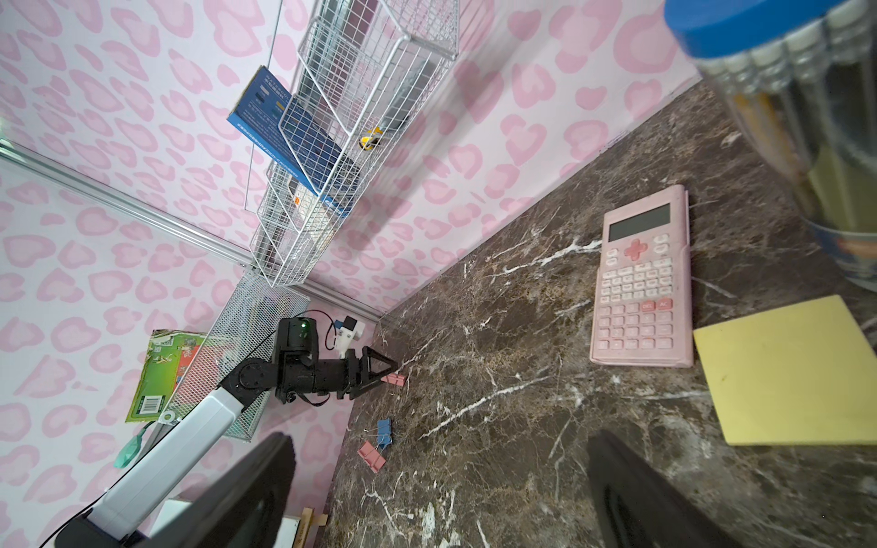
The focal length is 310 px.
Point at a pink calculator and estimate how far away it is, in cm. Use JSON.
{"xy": [641, 334], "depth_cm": 26.5}
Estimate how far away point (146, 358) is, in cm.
65.9
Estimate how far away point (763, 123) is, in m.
0.123
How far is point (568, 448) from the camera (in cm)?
29.6
